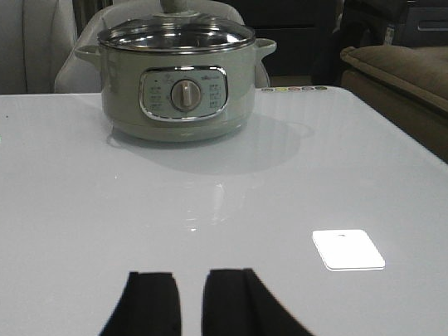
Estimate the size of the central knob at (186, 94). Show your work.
Physical size ≈ 4.0 cm
Endpoints: (186, 80), (186, 110)
Apparent size = 110 - 80 = 30 px
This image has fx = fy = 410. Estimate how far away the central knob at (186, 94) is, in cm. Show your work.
Depth = focal length * physical size / apparent size = 410 * 4.0 / 30 = 54.7 cm
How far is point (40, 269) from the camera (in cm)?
37.6
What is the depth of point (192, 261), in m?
0.380
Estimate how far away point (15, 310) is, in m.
0.333
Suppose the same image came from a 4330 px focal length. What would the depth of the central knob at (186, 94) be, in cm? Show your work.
Depth = focal length * physical size / apparent size = 4330 * 4.0 / 30 = 577.3 cm
